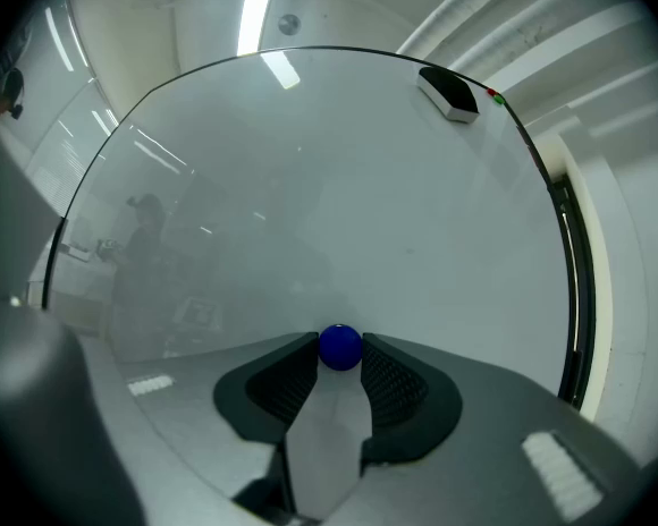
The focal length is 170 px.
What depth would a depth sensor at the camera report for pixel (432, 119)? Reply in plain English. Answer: Approximately 6.0 inches.
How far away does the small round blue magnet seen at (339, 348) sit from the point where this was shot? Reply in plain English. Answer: It's about 4.2 inches away.
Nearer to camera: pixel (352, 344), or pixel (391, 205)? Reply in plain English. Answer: Pixel (352, 344) is nearer the lens.
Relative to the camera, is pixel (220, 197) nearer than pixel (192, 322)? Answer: Nope
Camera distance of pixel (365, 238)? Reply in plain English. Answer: Depth: 4.9 inches.
